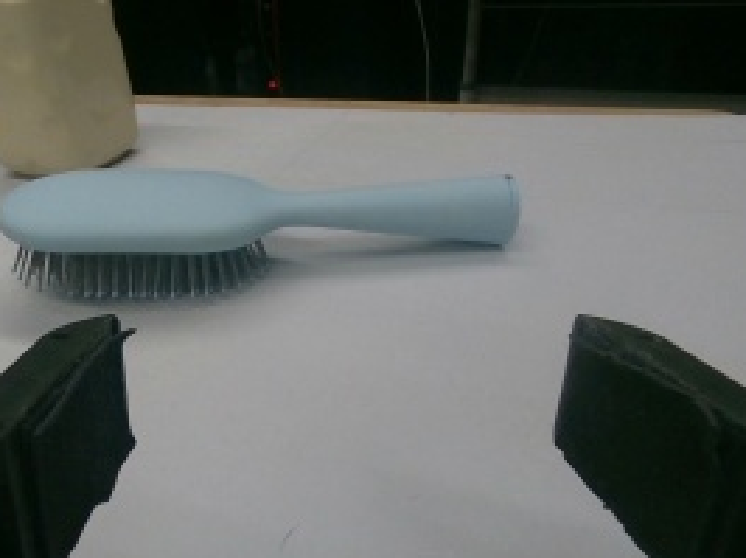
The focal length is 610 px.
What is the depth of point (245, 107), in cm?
50.6
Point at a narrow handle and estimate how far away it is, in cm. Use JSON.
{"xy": [452, 208], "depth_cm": 26.1}
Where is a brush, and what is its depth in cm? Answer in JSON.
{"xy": [121, 231], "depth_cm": 23.8}
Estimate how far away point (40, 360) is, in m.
0.081
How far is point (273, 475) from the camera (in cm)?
17.7
